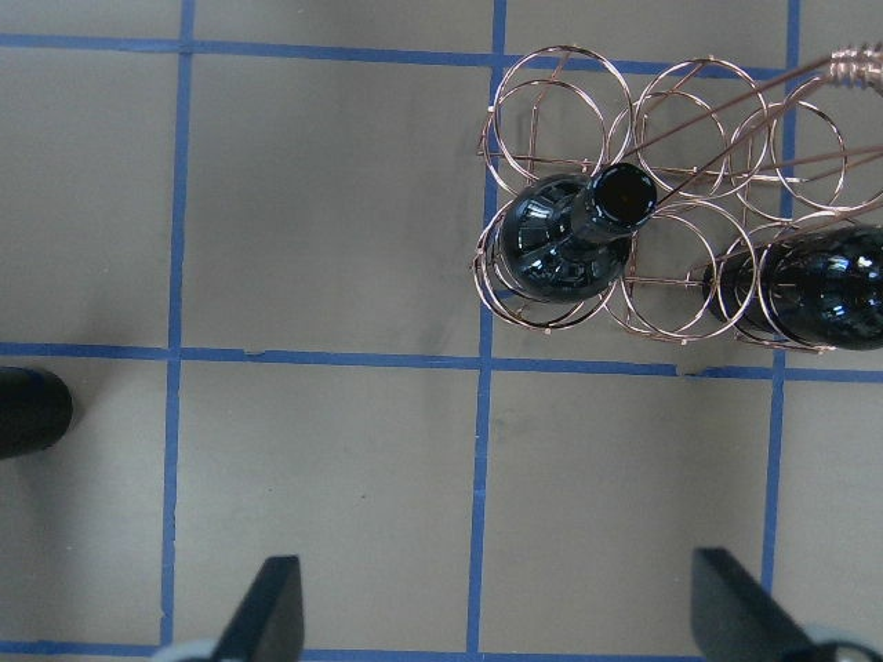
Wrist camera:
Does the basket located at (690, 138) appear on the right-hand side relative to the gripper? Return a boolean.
true
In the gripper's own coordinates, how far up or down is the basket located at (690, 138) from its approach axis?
up: 179 millimeters
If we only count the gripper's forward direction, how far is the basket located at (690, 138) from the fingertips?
364 millimeters
